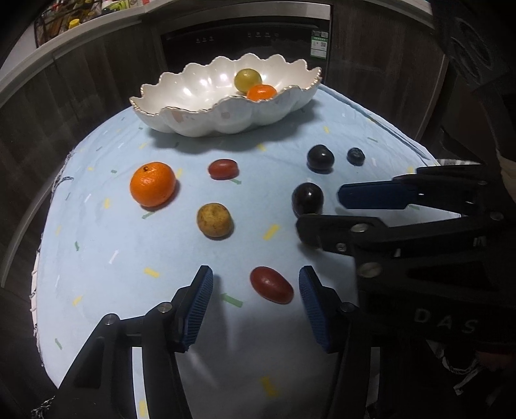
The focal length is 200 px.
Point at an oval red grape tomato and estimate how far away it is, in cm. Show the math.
Position in the image: (271, 284)
Edge pixels: (261, 296), (281, 275)
Size in the image = √((281 - 261)² + (296 - 275)²) = 29 px
True size ≈ 1.8 cm
Distance from the camera = focal length × true size / size in the image = 200 × 1.8 / 29 = 12.4 cm
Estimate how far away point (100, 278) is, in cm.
13.1
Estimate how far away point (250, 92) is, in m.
0.239
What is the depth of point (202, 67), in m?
0.305
